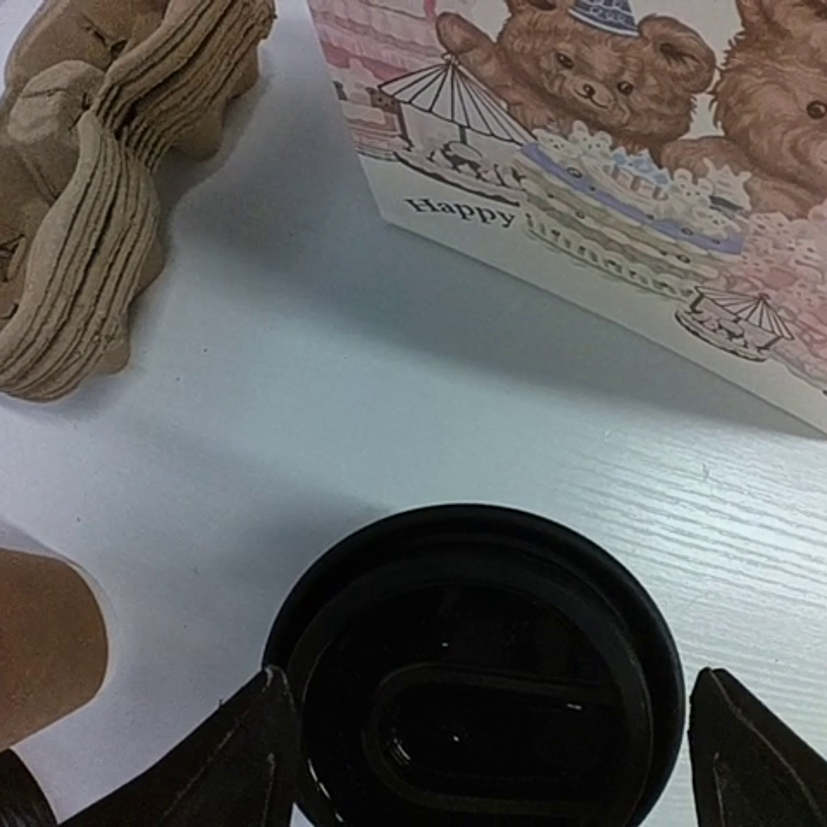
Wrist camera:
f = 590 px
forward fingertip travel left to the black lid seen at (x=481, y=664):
1.6 cm
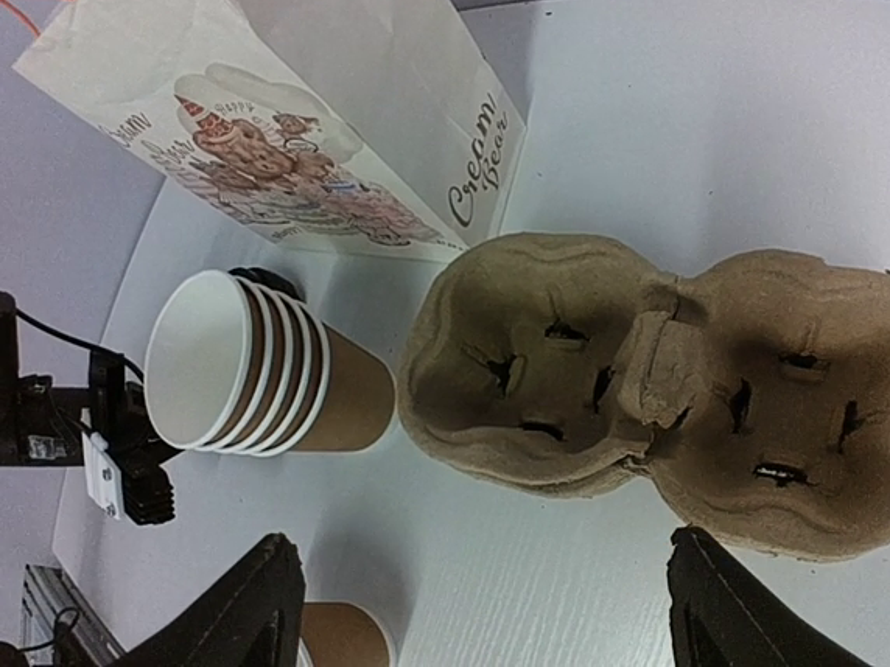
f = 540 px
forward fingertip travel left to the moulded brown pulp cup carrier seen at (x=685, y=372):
8.5 cm
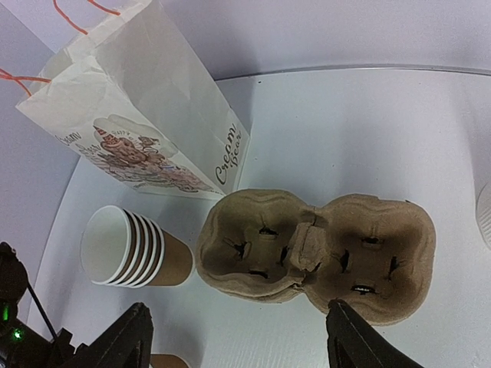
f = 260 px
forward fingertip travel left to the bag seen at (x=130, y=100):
15.6 cm
